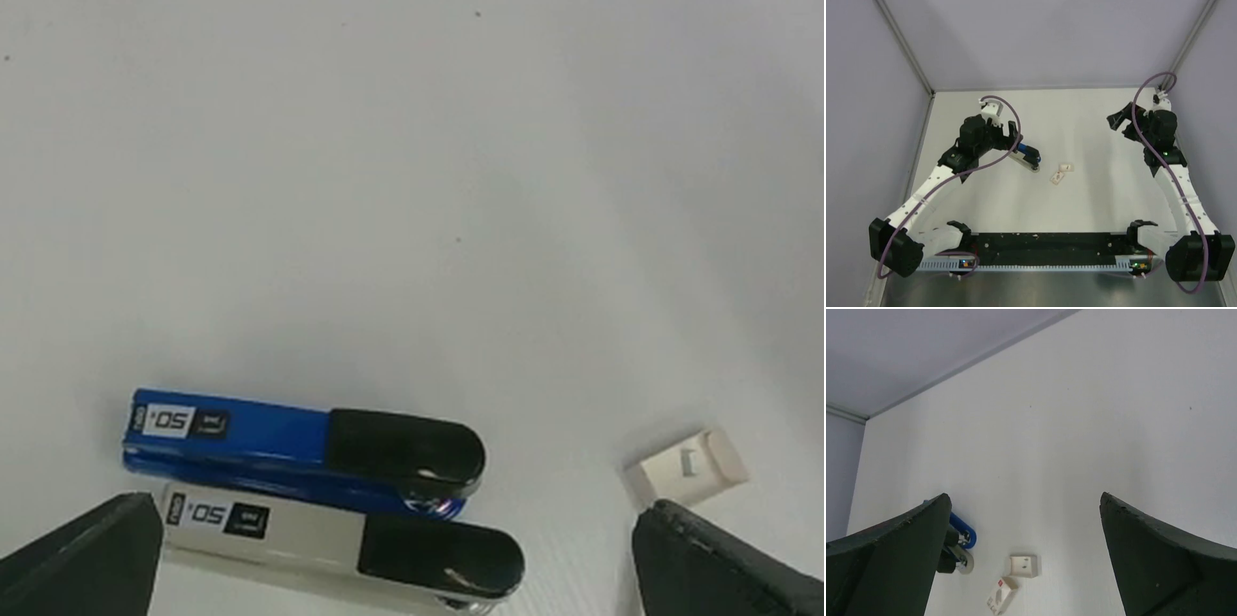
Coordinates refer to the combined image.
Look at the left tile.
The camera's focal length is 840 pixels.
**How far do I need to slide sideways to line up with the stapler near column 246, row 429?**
left by 58mm

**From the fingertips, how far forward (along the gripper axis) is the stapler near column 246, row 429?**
roughly 128mm

